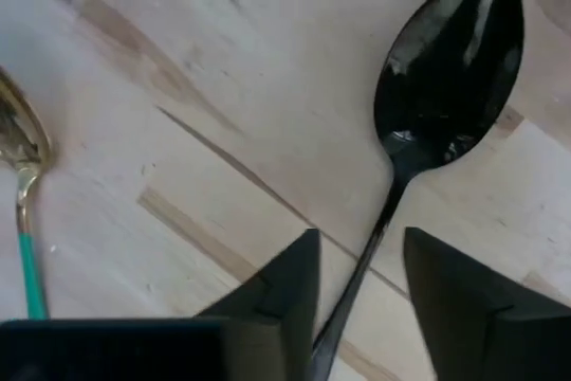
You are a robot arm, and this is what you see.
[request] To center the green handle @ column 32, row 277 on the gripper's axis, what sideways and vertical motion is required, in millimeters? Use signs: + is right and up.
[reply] -165, -48
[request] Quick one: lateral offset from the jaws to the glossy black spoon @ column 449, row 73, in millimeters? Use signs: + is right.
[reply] 27
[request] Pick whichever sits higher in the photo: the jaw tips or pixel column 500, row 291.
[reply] The jaw tips.
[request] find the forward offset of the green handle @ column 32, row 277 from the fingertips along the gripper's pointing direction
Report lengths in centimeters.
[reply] 5
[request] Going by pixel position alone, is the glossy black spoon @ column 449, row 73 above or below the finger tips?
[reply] Above.
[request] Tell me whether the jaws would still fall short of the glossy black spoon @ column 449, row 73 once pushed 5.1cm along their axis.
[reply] No.
